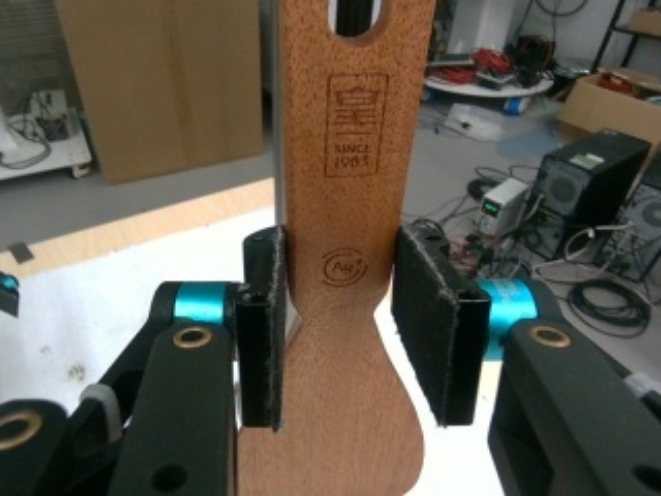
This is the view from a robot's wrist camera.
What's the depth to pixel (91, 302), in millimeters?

approximately 505 mm

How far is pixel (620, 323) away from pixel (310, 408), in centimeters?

approximately 161.7 cm

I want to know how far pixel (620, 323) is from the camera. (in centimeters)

approximately 144.8 cm

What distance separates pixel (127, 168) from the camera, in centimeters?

approximately 199.6 cm

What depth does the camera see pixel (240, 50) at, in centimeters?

approximately 196.6 cm

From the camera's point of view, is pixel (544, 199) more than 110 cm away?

yep

